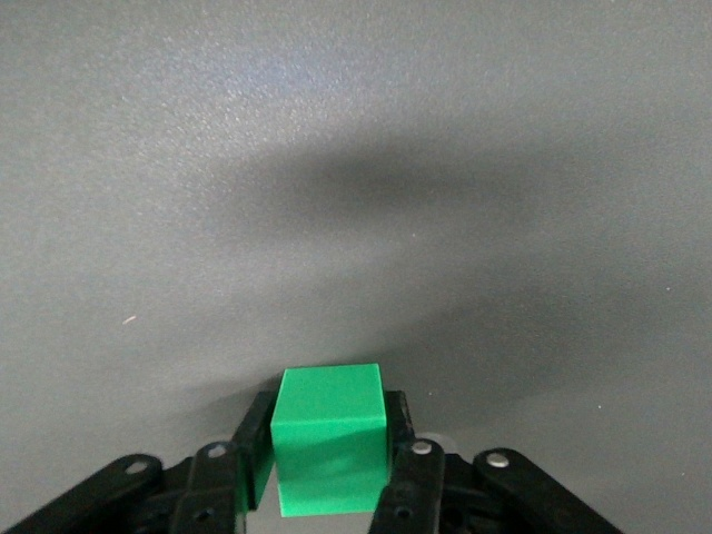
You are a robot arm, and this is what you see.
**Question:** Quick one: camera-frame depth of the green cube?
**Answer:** 132 mm.

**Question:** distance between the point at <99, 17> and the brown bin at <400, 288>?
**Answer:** The camera can't see the brown bin from here.

